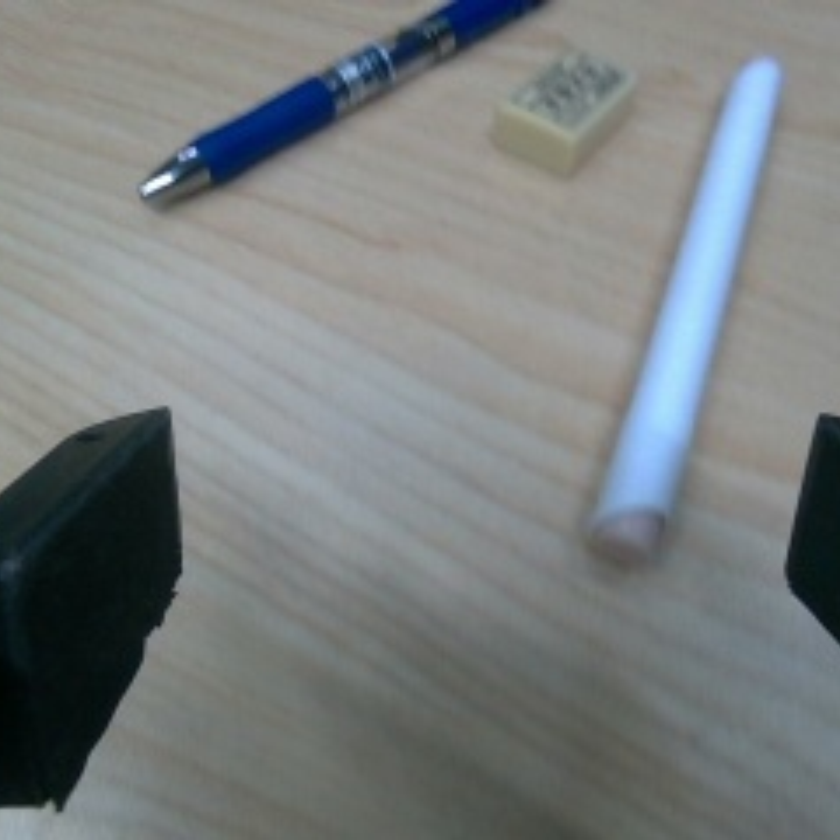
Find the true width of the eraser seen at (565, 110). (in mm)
23 mm

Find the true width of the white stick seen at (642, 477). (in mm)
12 mm

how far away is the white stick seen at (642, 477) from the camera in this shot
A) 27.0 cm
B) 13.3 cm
B

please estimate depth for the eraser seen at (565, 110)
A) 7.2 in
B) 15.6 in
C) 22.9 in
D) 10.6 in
A

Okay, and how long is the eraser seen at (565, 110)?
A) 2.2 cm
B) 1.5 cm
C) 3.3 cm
C

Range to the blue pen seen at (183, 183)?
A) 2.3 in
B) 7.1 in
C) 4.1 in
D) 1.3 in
B

